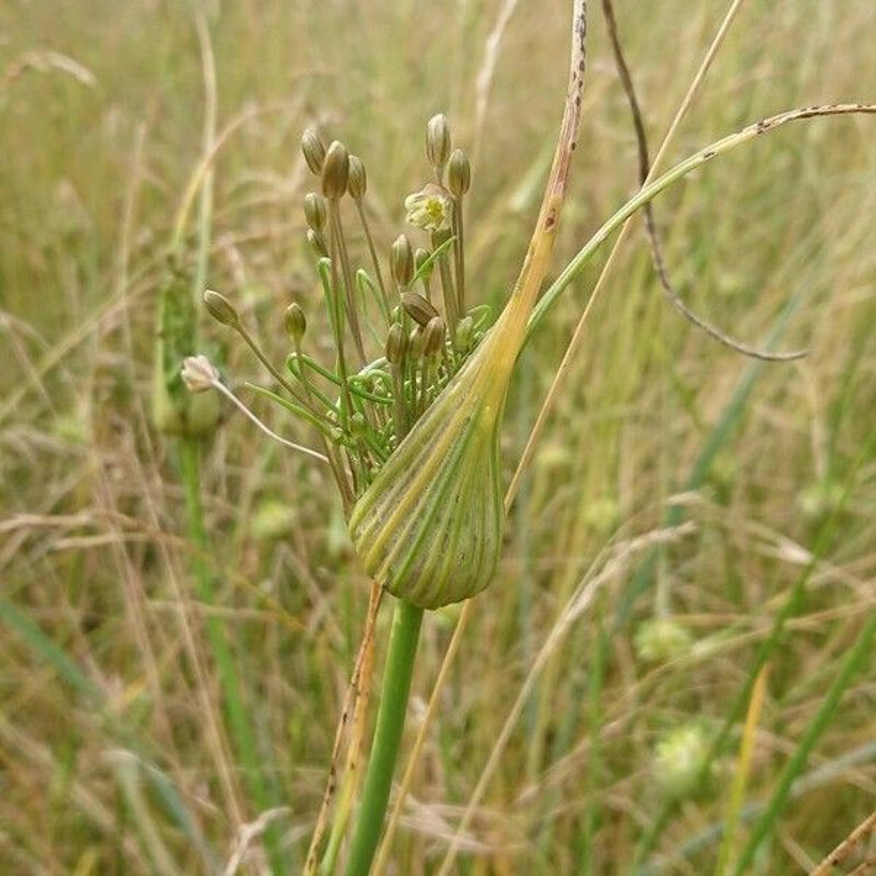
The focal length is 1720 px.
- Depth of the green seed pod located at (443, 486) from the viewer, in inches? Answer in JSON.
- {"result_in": 5.9}
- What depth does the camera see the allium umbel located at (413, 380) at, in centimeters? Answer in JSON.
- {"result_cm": 15.1}
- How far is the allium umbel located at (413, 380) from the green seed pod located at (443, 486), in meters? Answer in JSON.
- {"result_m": 0.010}
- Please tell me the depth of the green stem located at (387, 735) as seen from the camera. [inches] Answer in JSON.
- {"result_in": 6.3}
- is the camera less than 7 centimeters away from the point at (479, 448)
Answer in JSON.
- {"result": false}
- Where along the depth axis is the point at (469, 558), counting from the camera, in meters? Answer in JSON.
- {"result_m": 0.152}
